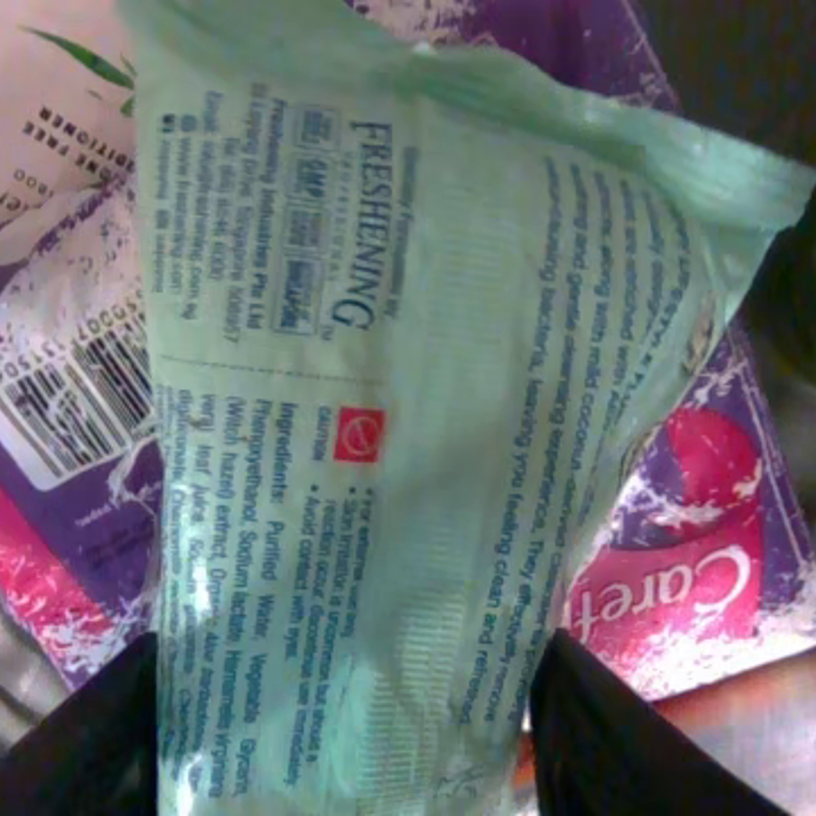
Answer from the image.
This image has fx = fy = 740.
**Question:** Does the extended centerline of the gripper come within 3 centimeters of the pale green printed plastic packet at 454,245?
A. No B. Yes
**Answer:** A

